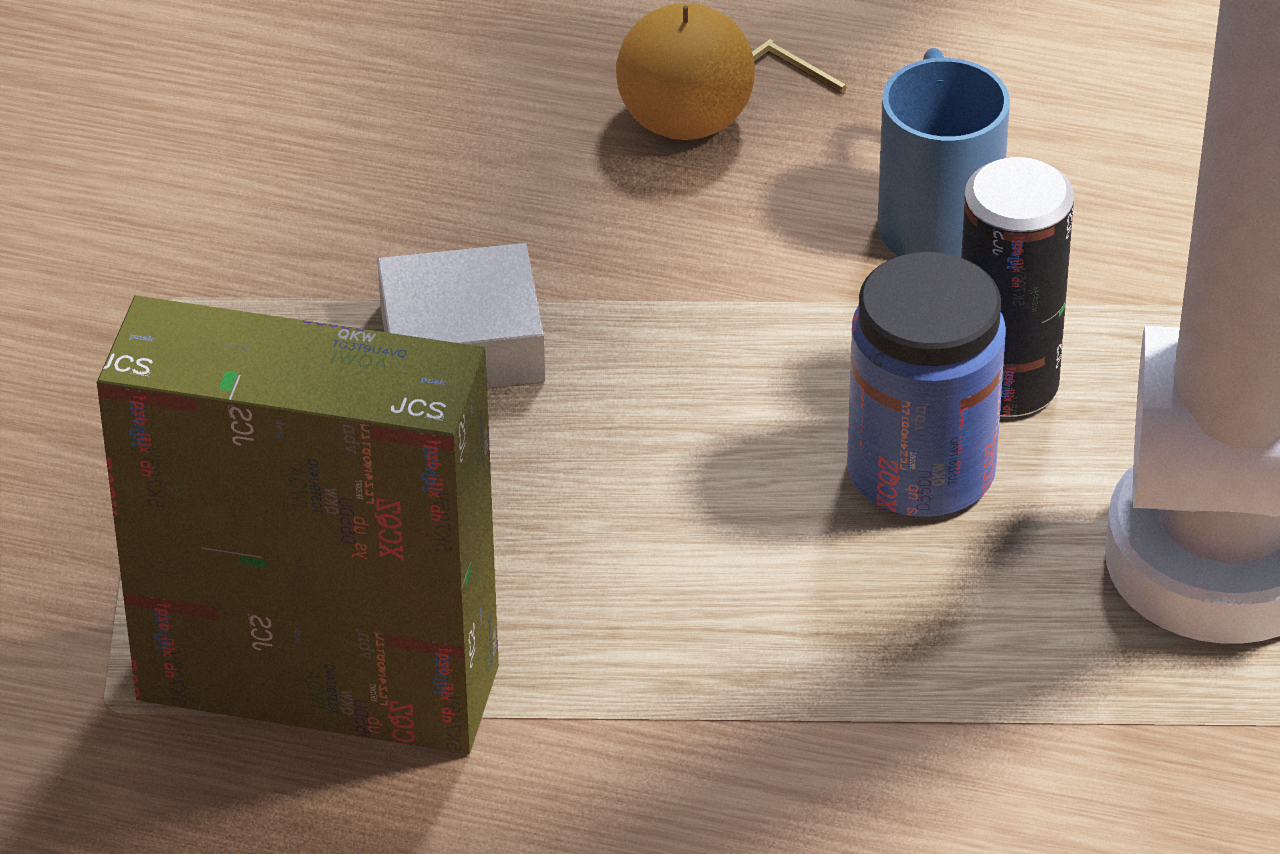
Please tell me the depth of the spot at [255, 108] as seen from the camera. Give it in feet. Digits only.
8.2
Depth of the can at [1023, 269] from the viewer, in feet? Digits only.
7.4
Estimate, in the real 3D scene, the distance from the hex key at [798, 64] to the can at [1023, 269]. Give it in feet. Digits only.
1.0
